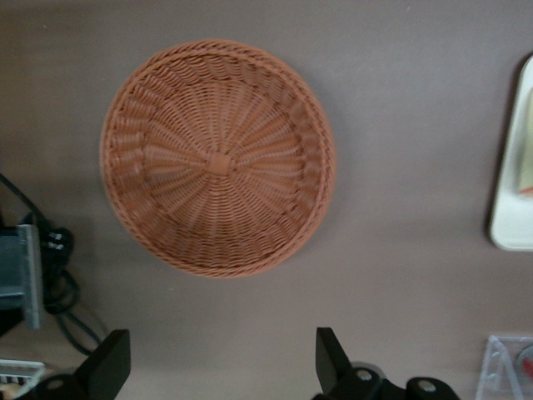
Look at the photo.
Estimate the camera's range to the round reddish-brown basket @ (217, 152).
Around 437 millimetres.
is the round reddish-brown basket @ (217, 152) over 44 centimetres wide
no
